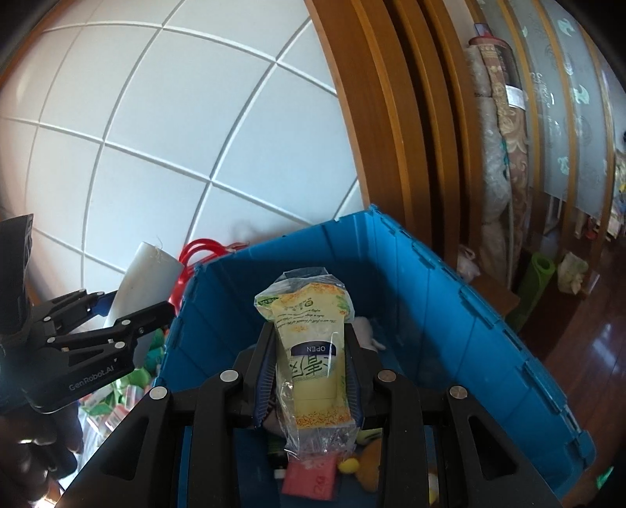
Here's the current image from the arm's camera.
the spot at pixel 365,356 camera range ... 9cm
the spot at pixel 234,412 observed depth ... 7cm
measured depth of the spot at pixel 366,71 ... 49cm
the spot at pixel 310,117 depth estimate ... 63cm
